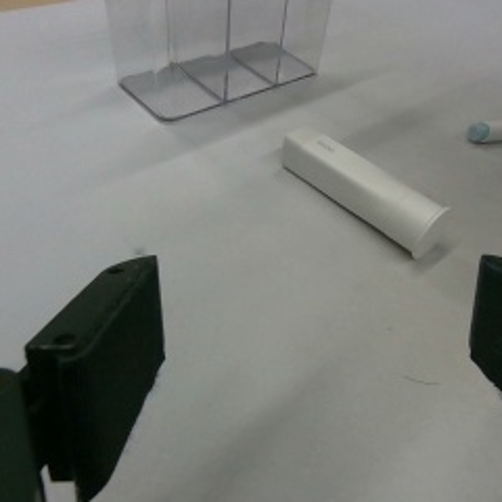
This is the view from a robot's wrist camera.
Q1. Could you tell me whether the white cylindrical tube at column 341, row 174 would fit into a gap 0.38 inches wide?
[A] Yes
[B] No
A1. [B] No

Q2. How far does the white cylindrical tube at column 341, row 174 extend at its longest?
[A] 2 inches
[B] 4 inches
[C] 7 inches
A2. [B] 4 inches

